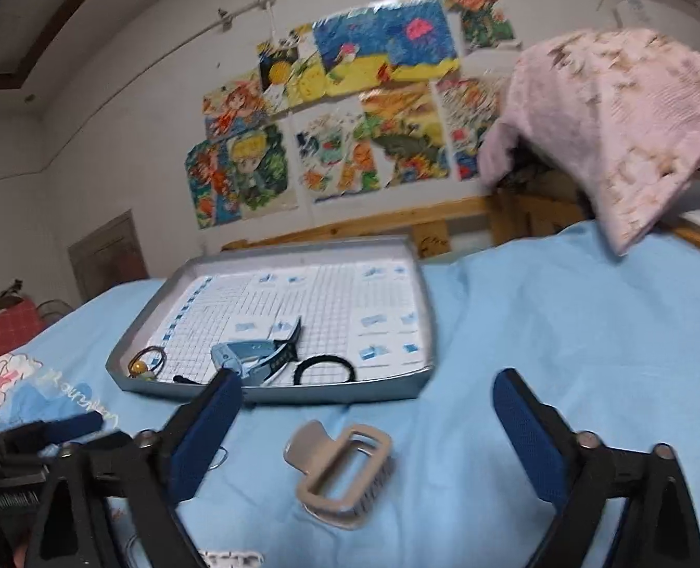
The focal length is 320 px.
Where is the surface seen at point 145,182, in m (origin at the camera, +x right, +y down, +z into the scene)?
(-1.022, -0.499, 1.306)

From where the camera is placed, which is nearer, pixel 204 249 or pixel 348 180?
pixel 348 180

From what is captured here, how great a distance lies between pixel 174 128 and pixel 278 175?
2.028ft

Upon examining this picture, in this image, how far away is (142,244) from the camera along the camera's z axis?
1.426 m

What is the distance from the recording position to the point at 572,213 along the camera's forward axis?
52.7 cm

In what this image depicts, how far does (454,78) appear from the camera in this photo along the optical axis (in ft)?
2.977

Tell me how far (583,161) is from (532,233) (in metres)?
0.597

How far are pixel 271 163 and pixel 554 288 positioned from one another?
1125 millimetres

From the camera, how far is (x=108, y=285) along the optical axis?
1.608 m

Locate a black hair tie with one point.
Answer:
(324,372)

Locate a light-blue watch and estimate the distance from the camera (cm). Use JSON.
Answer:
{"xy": [258, 356], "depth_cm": 27.1}

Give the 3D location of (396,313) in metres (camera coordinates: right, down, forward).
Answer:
(0.049, 0.031, 0.339)

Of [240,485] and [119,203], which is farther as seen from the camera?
[119,203]

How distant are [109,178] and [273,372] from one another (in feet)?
5.966

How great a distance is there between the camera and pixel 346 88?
1.000m

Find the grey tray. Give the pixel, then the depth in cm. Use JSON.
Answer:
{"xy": [279, 395], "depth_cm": 24.1}

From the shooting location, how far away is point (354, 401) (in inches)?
9.49

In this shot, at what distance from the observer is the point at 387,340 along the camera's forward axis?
1.002 ft

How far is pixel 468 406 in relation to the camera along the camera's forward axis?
182 mm

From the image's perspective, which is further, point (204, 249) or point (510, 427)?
point (204, 249)
